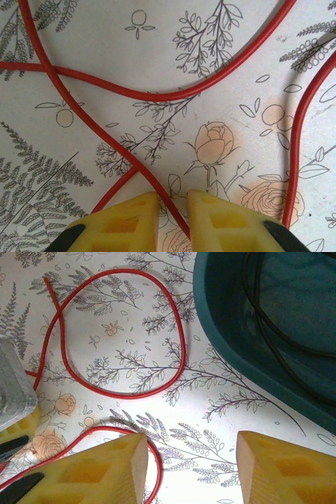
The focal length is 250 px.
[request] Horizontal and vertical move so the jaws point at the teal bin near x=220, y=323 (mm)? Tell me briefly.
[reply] I'd say 13 millimetres right and 33 millimetres up.
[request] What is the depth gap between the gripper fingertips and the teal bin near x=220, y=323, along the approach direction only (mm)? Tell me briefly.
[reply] Close to 40 millimetres.
